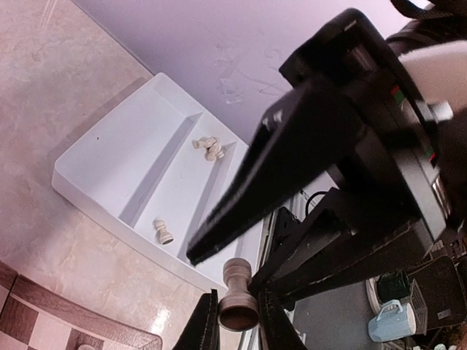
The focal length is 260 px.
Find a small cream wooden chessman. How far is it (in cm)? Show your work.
Position in the image: (164, 236)
Opposite edges: (159, 220), (167, 243)
Size in pixels = √((167 - 159)² + (243 - 220)²) = 24 px
Physical size ≈ 2.9 cm
Depth = focal length · physical size / size in pixels = 260 · 2.9 / 24 = 31.4 cm
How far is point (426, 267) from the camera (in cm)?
136.0
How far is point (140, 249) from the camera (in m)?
0.255
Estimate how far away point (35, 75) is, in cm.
26.0
